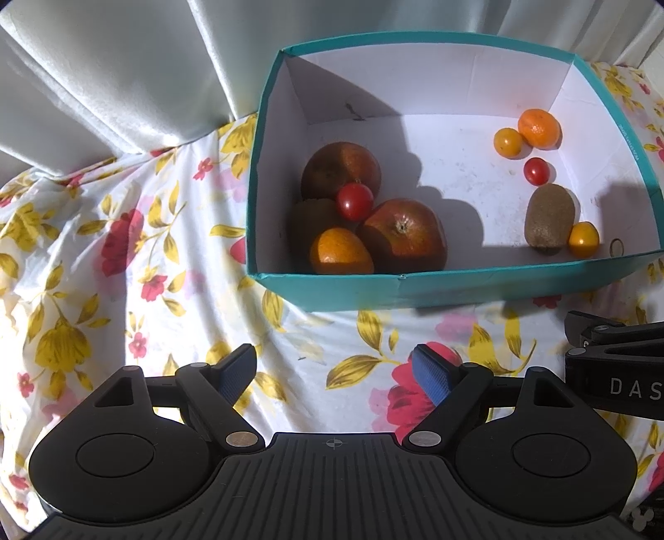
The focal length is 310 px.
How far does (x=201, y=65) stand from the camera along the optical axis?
244 mm

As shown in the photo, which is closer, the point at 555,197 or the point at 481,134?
the point at 555,197

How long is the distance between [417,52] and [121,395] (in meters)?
0.304

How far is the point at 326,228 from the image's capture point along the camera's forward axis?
21.1 cm

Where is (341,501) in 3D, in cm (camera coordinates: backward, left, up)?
(-4.1, -0.2, -3.8)

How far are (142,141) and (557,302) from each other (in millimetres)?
485

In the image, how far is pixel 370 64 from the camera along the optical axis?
232 mm

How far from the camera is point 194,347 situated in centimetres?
26.9

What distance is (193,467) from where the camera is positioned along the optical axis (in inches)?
1.93

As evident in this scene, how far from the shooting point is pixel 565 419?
5.5cm

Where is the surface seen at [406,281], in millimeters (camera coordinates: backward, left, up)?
(-150, -36, -3)

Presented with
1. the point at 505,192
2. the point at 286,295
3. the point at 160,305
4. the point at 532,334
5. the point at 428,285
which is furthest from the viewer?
the point at 160,305

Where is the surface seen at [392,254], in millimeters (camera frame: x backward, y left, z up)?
(-202, -39, 13)

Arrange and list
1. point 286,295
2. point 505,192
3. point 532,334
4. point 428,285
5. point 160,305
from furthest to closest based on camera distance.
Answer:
point 160,305, point 505,192, point 532,334, point 286,295, point 428,285

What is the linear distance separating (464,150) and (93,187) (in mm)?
460

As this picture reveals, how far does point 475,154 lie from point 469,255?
0.110 metres

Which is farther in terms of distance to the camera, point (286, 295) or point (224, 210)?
point (224, 210)

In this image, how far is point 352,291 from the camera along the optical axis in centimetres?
17.8

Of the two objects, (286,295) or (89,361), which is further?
(89,361)

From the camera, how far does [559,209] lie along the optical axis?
0.208 metres

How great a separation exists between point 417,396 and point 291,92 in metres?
0.287

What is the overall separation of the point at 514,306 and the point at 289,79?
0.924ft

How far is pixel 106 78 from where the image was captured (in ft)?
0.643
